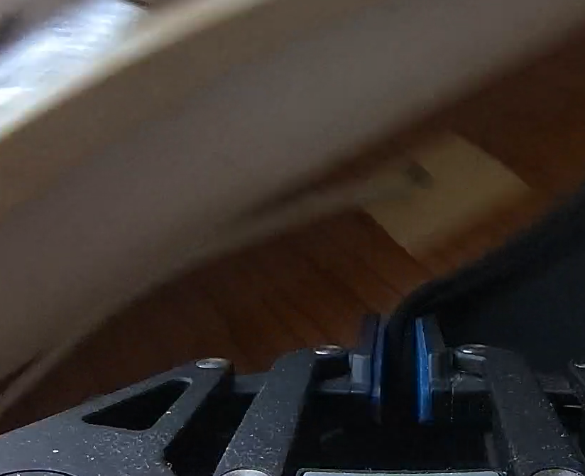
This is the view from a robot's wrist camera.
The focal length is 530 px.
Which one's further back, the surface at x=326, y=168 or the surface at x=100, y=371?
the surface at x=326, y=168

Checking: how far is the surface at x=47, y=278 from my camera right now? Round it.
approx. 22 centimeters

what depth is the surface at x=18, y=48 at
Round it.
approx. 21 centimeters

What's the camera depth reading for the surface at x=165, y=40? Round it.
approx. 17 centimeters

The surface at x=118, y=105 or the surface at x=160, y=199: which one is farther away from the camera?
the surface at x=160, y=199

